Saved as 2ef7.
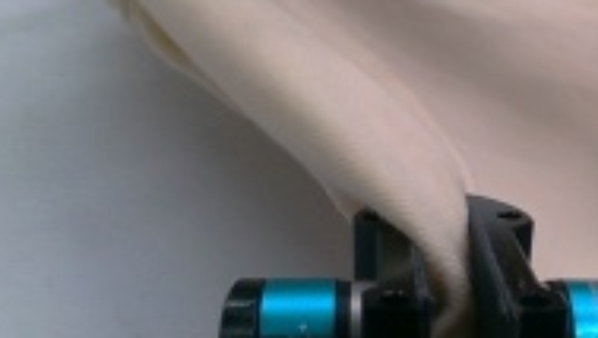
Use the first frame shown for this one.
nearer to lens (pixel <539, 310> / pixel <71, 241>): pixel <539, 310>
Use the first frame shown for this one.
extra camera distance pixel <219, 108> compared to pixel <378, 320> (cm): 15.1
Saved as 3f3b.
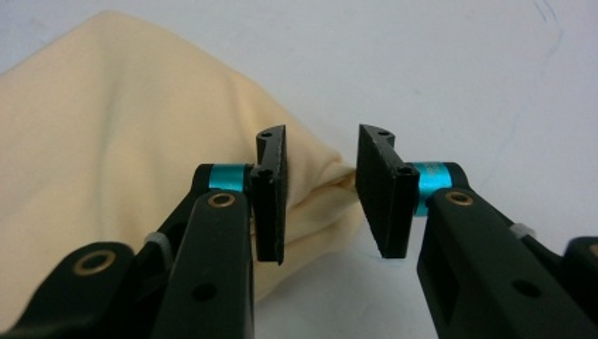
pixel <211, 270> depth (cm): 5.4
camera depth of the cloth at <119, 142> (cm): 14.4
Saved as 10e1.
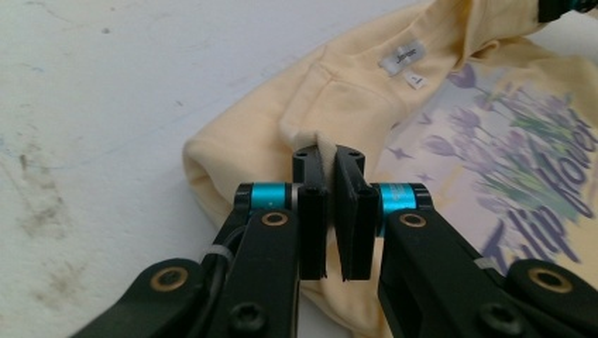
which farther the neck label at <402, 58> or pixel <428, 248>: neck label at <402, 58>
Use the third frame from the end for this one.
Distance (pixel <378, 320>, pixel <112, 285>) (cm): 11.8
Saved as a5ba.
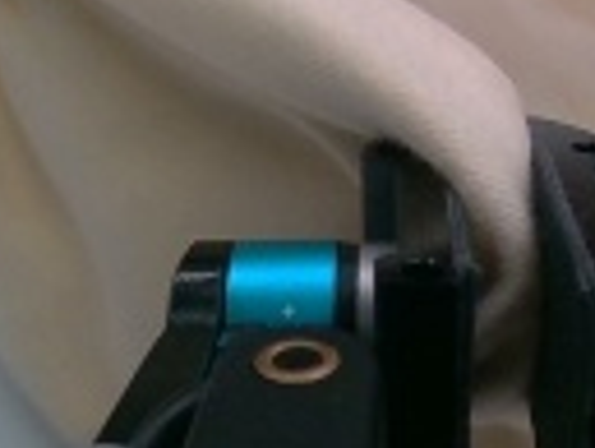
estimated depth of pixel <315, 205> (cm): 12.2
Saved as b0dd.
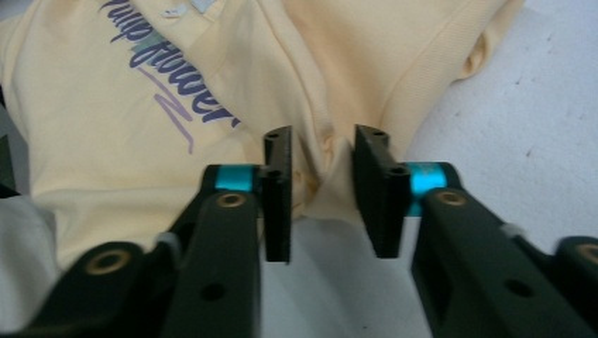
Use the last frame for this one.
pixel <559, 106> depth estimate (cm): 11.6
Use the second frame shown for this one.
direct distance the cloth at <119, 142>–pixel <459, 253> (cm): 14.7
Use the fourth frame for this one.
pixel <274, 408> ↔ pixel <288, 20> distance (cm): 4.5
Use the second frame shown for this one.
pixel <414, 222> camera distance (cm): 11.1
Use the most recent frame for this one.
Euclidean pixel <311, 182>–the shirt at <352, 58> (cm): 6.6
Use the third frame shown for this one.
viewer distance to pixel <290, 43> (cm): 26.0
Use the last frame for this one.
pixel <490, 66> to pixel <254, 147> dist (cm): 10.8
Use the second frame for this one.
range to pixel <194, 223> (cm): 6.6
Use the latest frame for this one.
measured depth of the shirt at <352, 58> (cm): 14.4
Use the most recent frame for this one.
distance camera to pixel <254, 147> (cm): 13.8
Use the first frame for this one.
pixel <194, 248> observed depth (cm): 19.1
